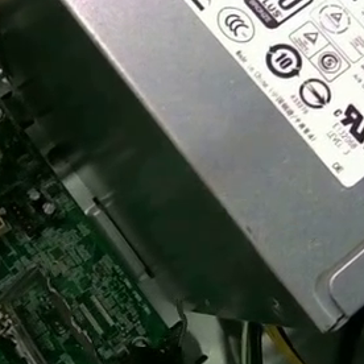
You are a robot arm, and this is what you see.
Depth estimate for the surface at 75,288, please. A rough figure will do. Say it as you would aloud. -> Twenty-two centimetres.
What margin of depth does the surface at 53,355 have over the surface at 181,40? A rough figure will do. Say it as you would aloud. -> Twelve centimetres.
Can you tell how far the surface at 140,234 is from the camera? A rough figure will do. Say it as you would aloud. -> Twenty centimetres.
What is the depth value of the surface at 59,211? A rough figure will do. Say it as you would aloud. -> Twenty-two centimetres.
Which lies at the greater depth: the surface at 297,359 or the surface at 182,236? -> The surface at 297,359.
